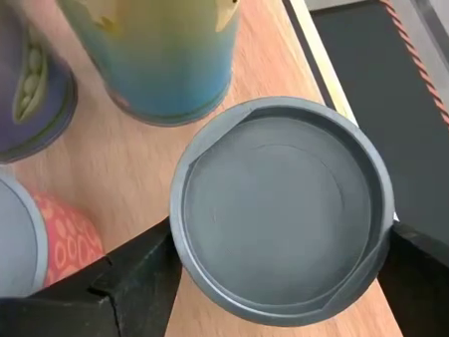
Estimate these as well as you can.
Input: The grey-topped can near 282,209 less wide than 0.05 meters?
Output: Nope
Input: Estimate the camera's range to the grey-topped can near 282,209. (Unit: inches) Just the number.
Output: 4
